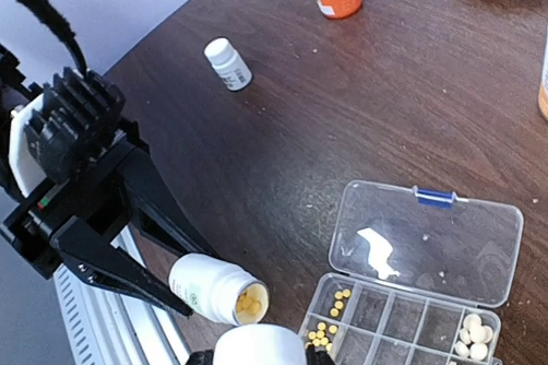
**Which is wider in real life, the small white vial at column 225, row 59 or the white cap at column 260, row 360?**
small white vial

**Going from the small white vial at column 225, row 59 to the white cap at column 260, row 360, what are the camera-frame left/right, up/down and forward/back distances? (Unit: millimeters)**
right by 33, down by 162, back by 318

